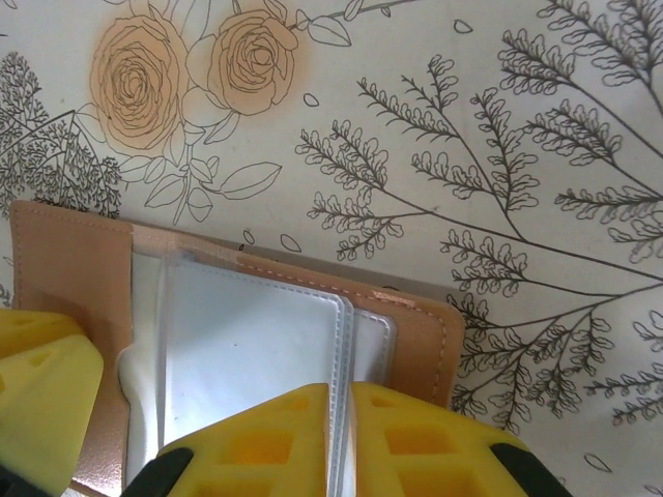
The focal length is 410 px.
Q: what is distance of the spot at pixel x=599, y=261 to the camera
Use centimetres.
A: approx. 8.1 centimetres
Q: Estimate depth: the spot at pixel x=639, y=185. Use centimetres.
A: approx. 7.7 centimetres
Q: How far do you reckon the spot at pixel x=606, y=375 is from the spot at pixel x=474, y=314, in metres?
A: approx. 0.029 metres
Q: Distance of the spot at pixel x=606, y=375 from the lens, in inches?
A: approx. 3.3 inches
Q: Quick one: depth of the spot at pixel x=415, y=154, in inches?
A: approx. 3.6 inches
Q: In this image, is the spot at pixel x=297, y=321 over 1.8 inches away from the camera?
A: yes
